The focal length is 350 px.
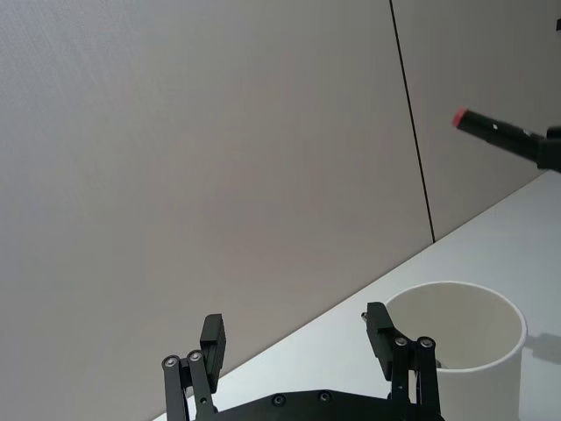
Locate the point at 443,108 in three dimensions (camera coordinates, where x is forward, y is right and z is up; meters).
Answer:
(0.517, 0.245, 0.147)

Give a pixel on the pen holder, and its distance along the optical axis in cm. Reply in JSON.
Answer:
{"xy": [465, 345], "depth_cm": 25.9}

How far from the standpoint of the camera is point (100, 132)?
0.306 m

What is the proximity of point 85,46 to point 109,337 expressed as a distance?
0.868 feet

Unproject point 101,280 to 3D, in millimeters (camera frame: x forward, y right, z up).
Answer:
(319, -168, -69)

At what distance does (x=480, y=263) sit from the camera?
0.468 m

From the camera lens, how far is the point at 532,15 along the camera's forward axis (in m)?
0.578

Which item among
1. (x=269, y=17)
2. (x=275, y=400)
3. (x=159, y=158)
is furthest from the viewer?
(x=269, y=17)

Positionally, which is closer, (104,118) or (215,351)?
(215,351)

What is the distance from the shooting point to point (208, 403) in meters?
0.142

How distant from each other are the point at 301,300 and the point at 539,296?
0.880 feet

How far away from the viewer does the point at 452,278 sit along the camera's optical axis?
456 millimetres

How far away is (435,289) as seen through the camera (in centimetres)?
26.0

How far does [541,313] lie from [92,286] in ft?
1.481

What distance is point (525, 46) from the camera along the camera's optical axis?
0.583m

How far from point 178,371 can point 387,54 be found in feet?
1.470

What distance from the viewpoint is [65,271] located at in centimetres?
30.4

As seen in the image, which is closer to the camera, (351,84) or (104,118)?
(104,118)
